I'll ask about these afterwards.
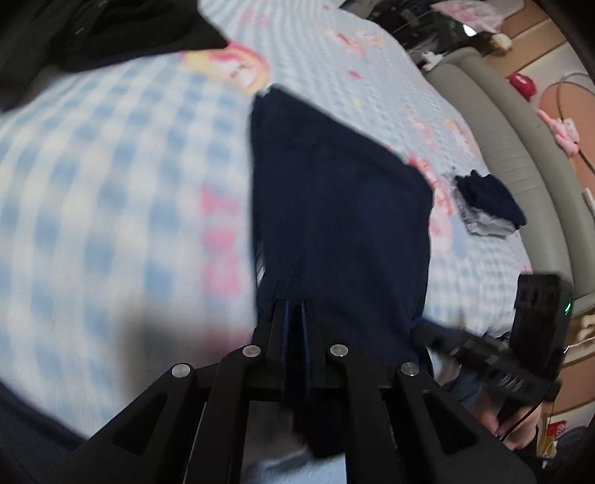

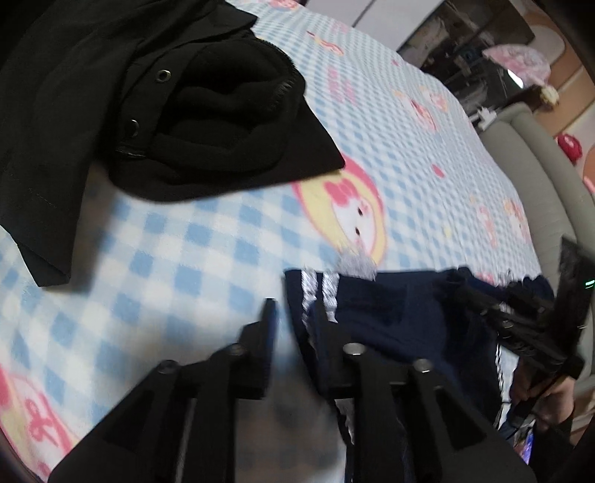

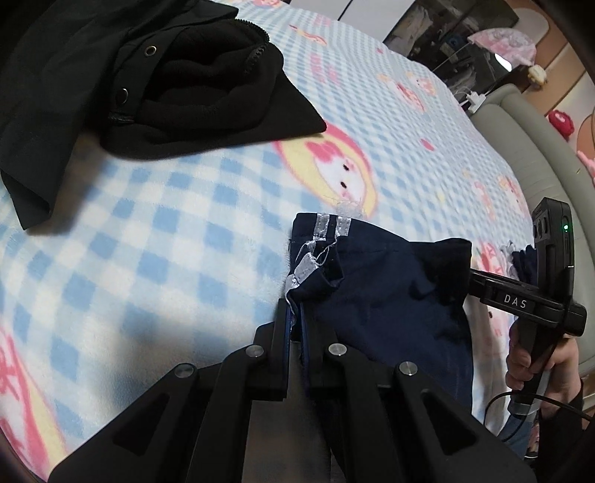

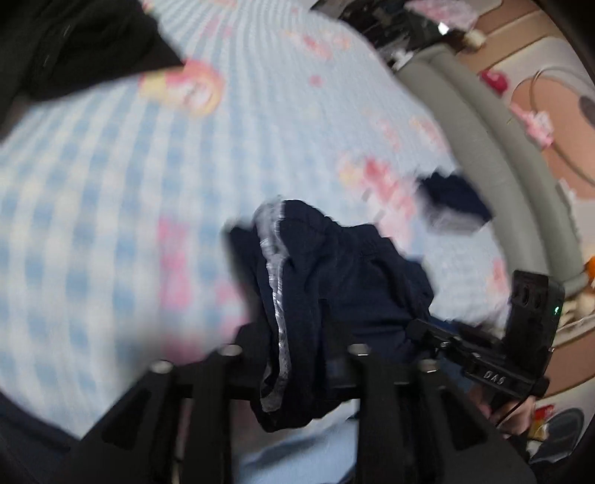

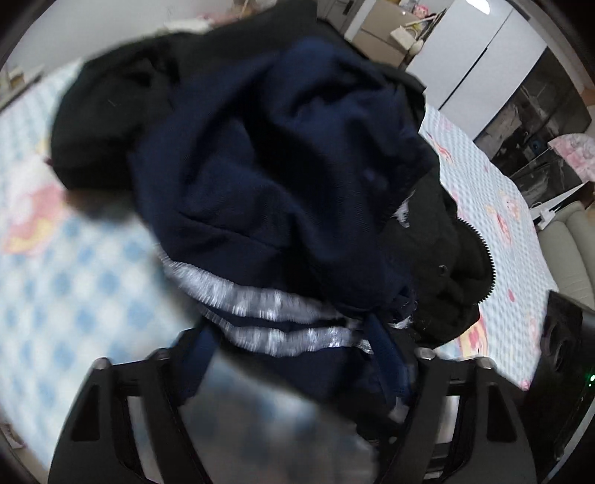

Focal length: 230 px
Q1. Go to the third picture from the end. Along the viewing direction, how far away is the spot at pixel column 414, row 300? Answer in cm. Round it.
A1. 15 cm

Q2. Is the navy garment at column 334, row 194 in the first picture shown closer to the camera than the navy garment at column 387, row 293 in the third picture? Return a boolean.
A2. false

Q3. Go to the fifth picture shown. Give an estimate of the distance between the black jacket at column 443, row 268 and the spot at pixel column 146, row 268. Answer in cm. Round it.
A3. 23 cm

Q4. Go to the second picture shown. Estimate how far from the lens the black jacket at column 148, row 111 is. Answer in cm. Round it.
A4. 10 cm

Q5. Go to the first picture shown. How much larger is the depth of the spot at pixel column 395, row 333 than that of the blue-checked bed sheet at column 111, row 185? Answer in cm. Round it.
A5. 6 cm

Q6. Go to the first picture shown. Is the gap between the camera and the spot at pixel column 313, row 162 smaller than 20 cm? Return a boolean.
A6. true

